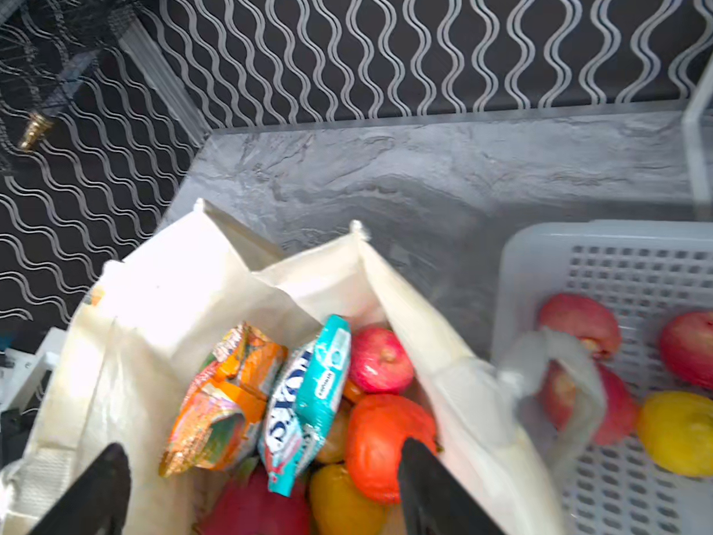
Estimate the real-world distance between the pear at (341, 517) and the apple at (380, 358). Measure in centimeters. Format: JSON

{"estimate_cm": 12.4}

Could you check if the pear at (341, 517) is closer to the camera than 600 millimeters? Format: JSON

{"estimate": true}

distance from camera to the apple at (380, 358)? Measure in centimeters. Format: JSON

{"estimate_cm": 35.8}

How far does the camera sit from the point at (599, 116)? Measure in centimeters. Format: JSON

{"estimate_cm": 55.9}

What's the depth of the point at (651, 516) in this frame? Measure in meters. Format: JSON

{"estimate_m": 0.365}

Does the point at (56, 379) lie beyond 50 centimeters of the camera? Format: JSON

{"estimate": false}

